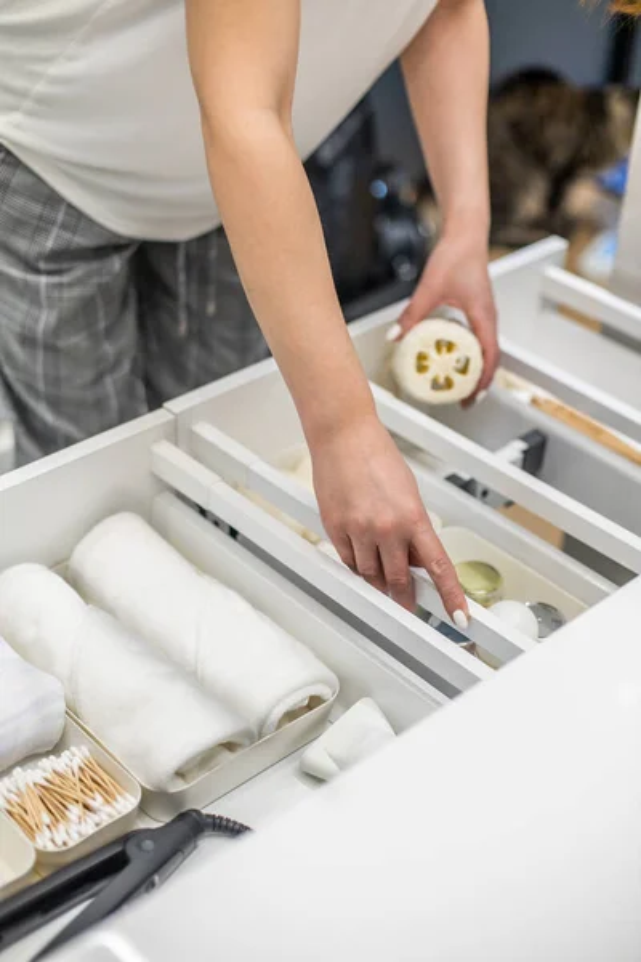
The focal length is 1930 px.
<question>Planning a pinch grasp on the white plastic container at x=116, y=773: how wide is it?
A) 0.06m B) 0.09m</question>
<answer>B</answer>
